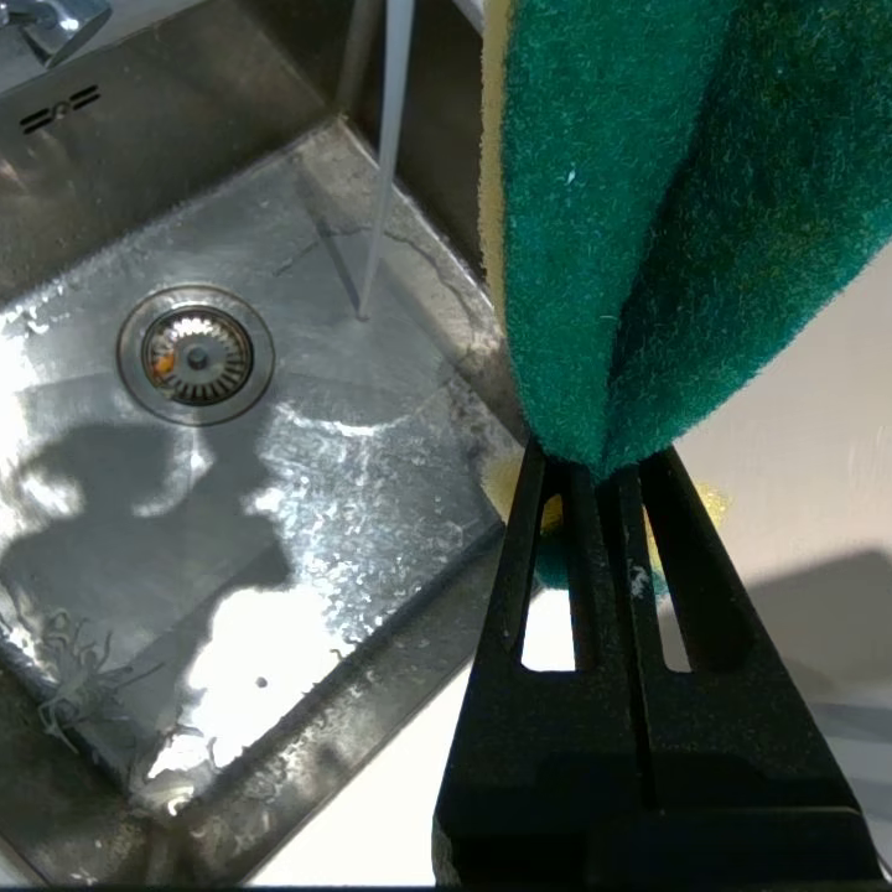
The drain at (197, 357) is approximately 4.5 in in width.
